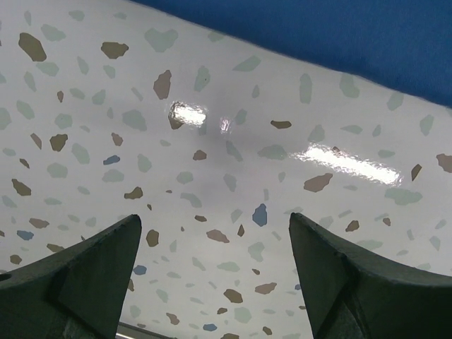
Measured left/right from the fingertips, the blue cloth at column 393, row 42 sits 10.2 cm to the right.
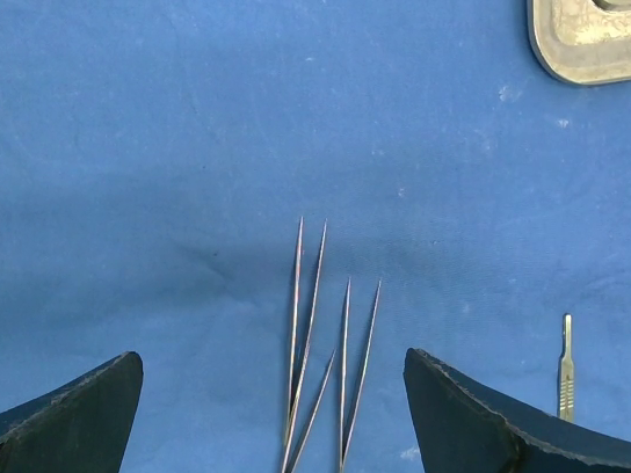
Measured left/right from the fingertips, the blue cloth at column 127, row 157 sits 7.1 cm to the left.
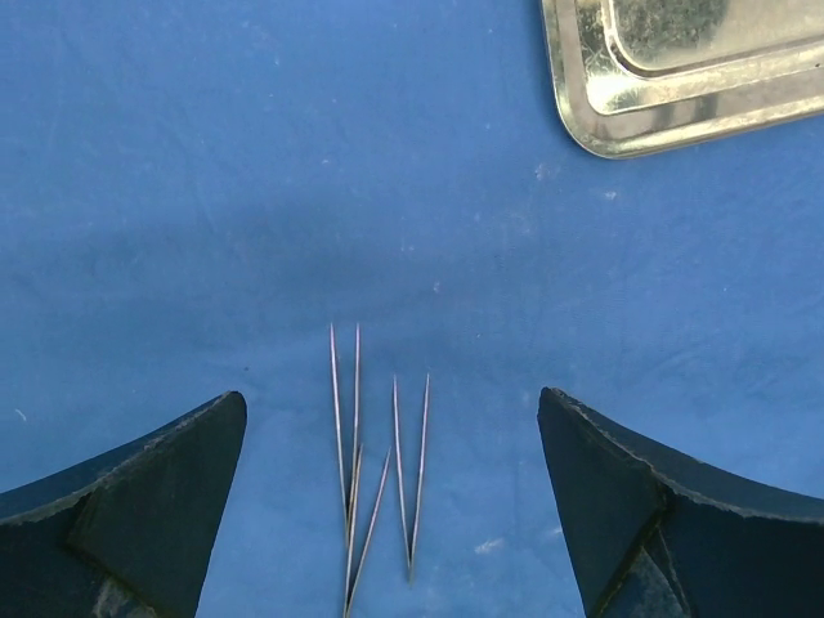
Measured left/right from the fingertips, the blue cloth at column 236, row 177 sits 7.5 cm to the left.
